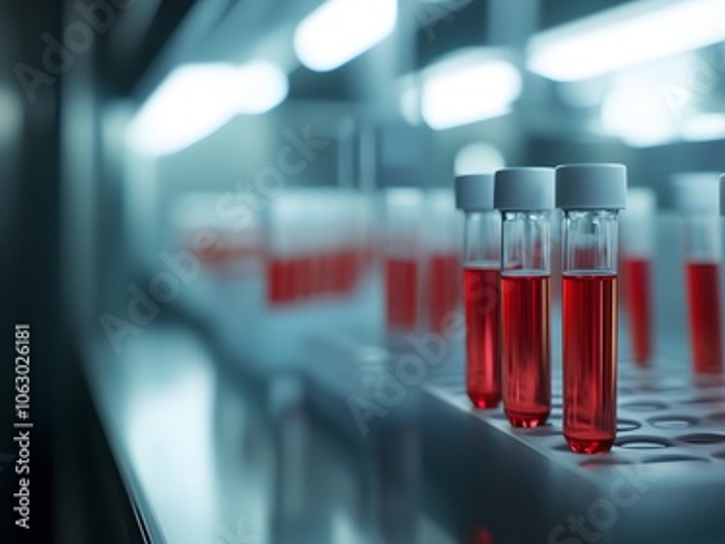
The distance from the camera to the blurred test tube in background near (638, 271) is 0.580 m.
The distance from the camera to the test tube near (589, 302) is 0.421 m.
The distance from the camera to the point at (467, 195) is 0.502 m.
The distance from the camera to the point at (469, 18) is 0.751 m.
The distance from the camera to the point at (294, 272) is 0.748 m.
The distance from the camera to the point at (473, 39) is 0.760 m.
